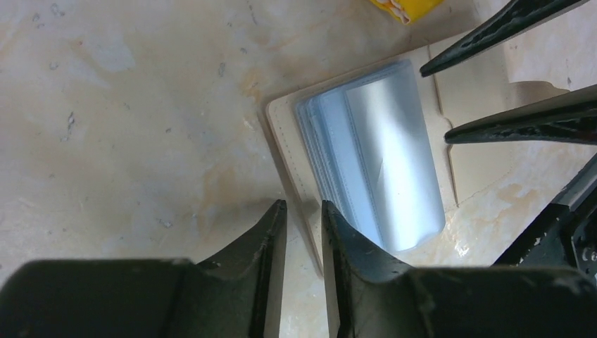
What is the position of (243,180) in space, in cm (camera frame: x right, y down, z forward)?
(-2.8, 0.5, 14.4)

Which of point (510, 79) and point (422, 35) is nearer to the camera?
point (422, 35)

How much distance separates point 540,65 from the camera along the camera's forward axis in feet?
0.744

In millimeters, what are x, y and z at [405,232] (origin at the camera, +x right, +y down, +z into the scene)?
(57, 35, 168)

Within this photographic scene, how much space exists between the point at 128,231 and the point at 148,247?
0.011 metres

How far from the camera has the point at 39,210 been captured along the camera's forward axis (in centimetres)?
11.3

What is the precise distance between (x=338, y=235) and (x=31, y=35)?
12.6 cm

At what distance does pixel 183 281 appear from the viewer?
0.123 feet

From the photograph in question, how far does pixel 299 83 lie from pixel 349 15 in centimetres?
4.5

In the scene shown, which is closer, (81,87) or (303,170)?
(81,87)

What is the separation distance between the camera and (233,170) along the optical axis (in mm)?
141

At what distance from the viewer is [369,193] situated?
0.524 feet

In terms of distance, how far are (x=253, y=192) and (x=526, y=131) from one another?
0.378ft

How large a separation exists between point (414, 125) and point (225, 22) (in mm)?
108

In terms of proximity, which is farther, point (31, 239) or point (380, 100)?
point (380, 100)

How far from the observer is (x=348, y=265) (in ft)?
0.247

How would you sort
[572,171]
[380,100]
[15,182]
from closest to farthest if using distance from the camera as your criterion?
[15,182]
[380,100]
[572,171]

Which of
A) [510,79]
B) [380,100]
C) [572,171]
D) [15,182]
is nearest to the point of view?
[15,182]

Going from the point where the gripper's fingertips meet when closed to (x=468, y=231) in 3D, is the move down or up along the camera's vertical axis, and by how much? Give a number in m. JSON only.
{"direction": "down", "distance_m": 0.026}

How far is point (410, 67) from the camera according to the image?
6.69 inches

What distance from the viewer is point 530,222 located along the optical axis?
25.2 cm

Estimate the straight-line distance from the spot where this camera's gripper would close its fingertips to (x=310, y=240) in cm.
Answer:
2.5

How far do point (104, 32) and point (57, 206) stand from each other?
0.224ft

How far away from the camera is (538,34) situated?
220 millimetres

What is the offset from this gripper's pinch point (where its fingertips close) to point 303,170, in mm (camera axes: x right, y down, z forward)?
(0, -19, 5)

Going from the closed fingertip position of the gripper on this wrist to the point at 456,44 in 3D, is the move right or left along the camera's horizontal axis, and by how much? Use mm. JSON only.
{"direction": "right", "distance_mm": 62}

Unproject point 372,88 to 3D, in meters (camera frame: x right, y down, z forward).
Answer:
(0.034, -0.040, 0.149)
